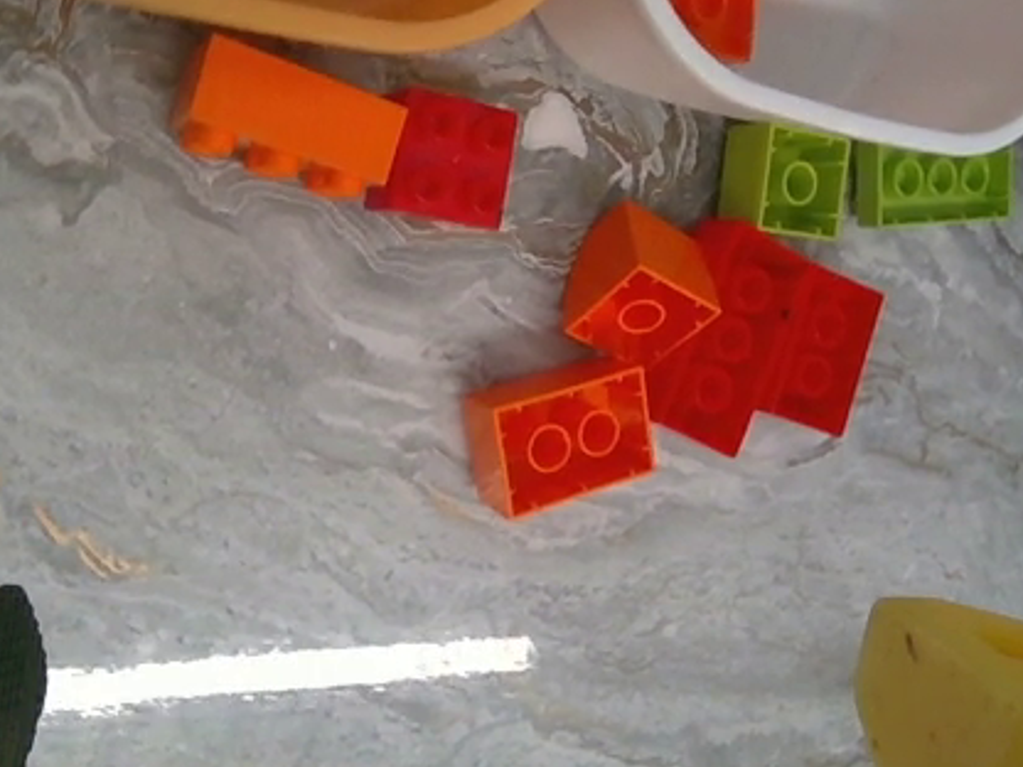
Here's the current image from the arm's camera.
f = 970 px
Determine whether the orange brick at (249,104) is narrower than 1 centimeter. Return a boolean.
false
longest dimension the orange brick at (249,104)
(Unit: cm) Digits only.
4.9
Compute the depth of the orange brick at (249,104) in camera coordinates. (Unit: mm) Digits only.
211
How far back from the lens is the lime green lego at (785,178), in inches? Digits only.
11.2
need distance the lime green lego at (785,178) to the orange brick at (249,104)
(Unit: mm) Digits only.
162
